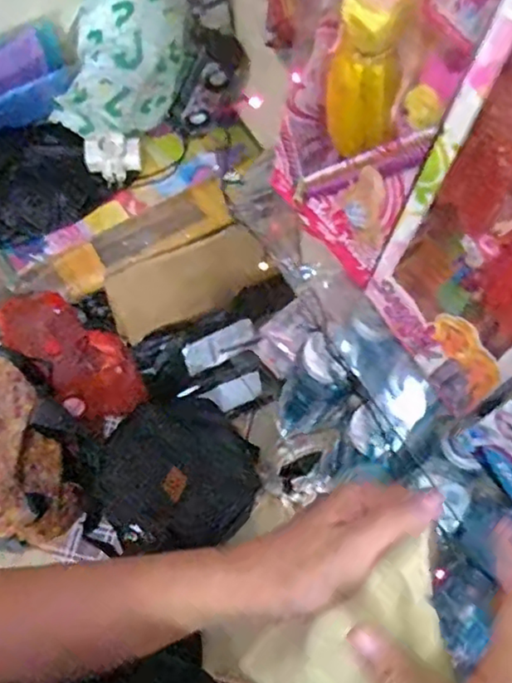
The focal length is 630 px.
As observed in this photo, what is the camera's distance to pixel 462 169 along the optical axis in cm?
42.5

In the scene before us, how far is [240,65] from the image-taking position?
1043 mm

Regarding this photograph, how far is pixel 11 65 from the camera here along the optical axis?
3.307 feet

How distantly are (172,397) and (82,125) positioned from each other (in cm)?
56.5

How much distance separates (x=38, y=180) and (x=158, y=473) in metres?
0.66

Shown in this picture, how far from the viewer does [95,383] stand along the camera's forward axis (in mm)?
1217

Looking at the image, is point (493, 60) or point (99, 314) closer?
point (493, 60)

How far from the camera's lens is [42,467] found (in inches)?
46.79

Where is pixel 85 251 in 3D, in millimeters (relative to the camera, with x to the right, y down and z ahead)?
(-291, -152, 1086)

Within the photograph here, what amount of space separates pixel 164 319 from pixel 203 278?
0.11 m

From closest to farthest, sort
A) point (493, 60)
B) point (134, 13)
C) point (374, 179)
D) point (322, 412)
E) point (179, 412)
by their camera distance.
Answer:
point (493, 60) < point (374, 179) < point (322, 412) < point (134, 13) < point (179, 412)

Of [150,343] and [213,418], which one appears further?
[213,418]

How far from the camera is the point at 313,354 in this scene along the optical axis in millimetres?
725

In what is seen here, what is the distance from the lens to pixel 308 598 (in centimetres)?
34.5

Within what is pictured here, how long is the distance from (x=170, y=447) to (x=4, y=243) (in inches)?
21.89

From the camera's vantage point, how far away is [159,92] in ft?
3.36

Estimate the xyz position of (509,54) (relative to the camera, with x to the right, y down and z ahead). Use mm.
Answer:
(125, -142, 322)

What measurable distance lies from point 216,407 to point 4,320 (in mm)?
479

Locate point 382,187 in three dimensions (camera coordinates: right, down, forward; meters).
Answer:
(0.094, -0.114, 0.476)

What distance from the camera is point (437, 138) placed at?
39.1cm

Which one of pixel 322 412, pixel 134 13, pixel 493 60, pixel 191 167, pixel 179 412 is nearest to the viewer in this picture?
pixel 493 60

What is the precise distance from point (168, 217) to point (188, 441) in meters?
0.52

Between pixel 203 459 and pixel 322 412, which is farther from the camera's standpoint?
pixel 203 459
